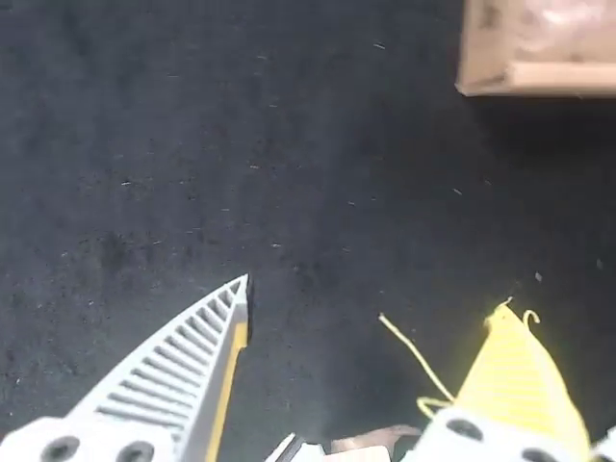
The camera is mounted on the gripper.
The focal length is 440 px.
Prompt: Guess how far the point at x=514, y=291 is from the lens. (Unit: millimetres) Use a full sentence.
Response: The point at x=514, y=291 has a depth from the camera of 211 mm.

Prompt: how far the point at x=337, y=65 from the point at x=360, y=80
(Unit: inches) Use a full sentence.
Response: The 3D distance between the point at x=337, y=65 and the point at x=360, y=80 comes to 0.5 in.

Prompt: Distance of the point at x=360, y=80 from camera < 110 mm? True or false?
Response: false

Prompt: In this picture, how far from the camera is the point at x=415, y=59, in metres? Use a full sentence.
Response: The range from the camera to the point at x=415, y=59 is 0.193 m.

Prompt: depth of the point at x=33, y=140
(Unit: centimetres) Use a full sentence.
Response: The depth of the point at x=33, y=140 is 20.9 cm.

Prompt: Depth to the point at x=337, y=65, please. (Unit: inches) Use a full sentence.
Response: Seen from the camera, the point at x=337, y=65 lies at a depth of 7.7 in.

